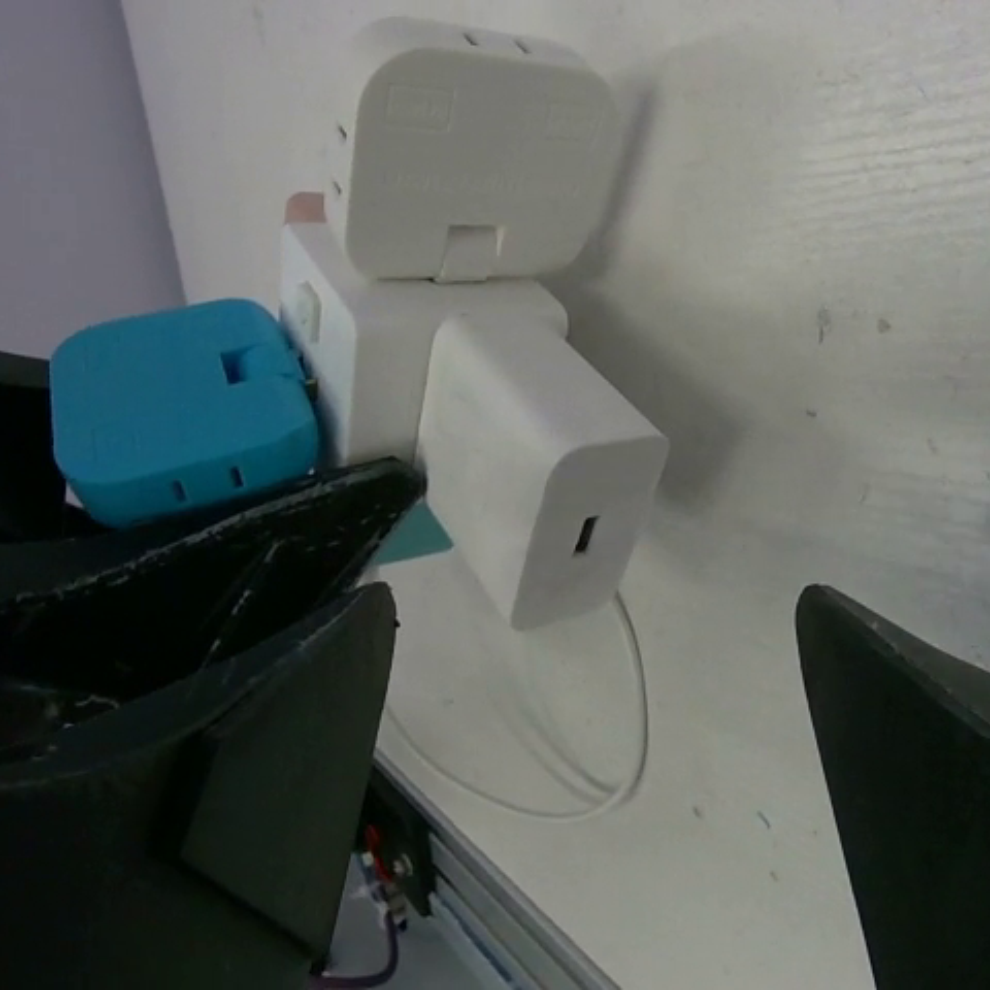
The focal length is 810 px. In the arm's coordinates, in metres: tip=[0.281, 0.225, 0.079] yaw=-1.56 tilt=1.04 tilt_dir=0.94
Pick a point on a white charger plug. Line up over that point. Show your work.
White charger plug: at (473, 143)
Spot straight below the gripper: (834, 528)
Offset right in the image ≈ -0.061 m
Offset up in the image ≈ 0.084 m
Image right, in the arm's axes = (cos(yaw), sin(yaw)) = (cos(-1.56), sin(-1.56)) = (0.011, -1.000)
Image up, in the arm's axes = (-sin(yaw), cos(yaw)) = (1.000, 0.011)
Move = offset right · image right + offset up · image up = -0.061 · (0.011, -1.000) + 0.084 · (1.000, 0.011) = (0.083, 0.062) m
Target = tip + move = (0.281, 0.225) + (0.083, 0.062) = (0.364, 0.287) m
Length of the move = √(0.083² + 0.062²) = 0.104 m
Lined up before moving (within 0.02 m)? 0.104 ≥ 0.02, so no
